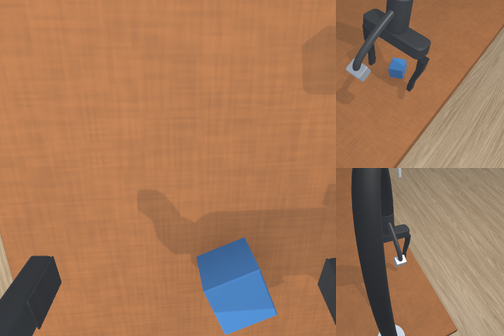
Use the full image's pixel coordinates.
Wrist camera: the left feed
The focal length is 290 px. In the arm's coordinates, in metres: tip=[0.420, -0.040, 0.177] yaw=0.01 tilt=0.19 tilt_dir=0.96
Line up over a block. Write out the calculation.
Block: pixel (235, 286)
Spot straight below the gripper: (176, 187)
Gap right in the picture ~ 0.033 m
Gap up in the picture ~ -0.053 m
Picture right, in the arm's axes = (cos(yaw), sin(yaw)) = (cos(0.01), sin(0.01)) = (1.000, 0.010)
Picture up, in the arm's axes = (-sin(yaw), cos(yaw)) = (-0.010, 1.000)
Move = gap right * picture right + gap up * picture up = 0.033 * (1.000, 0.010) + (-0.053) * (-0.010, 1.000) = (0.034, -0.053) m
Goal = tip + move = (0.420, -0.040) + (0.034, -0.053) = (0.454, -0.093) m
Distance to move = sqrt(0.034**2 + (-0.053)**2) = 0.063 m
Lined up already (within 0.02 m)? 0.063 >= 0.02, so no
